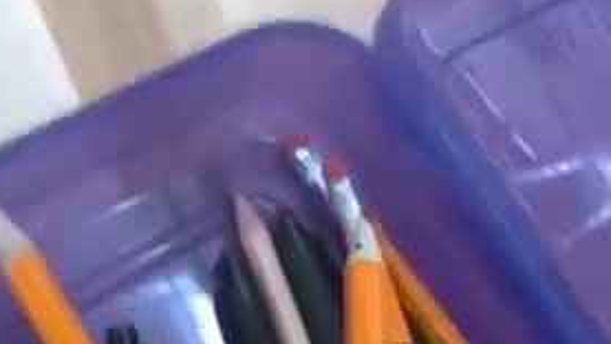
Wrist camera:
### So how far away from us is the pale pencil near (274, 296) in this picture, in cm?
15.9 centimetres.

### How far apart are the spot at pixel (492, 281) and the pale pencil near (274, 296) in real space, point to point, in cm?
5.5 centimetres.

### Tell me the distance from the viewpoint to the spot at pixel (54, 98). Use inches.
6.8 inches.

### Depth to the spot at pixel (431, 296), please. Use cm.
17.2 centimetres.

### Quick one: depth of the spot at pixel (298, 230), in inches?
6.7 inches.

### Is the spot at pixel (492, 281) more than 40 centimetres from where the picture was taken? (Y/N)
N.

